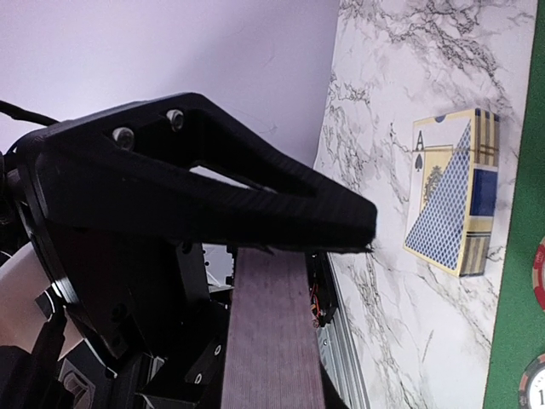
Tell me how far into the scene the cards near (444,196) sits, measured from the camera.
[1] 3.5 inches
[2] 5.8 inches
2
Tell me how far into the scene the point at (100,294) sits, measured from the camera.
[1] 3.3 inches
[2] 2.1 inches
1
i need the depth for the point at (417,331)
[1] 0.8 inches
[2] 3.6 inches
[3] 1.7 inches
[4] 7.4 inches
4
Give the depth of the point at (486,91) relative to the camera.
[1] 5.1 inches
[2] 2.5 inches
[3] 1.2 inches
1
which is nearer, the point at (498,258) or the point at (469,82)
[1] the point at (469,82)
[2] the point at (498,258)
2
